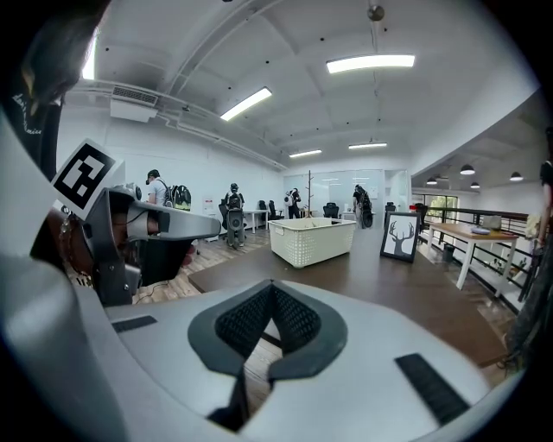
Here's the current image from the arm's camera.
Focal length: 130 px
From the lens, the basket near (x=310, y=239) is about 42.9 cm away.
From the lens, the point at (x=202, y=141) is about 322.5 cm away.
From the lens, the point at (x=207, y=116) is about 280.8 cm away.
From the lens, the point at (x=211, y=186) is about 356.5 cm away.
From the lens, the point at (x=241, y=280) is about 36.8 cm away.
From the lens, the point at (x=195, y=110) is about 243.4 cm away.
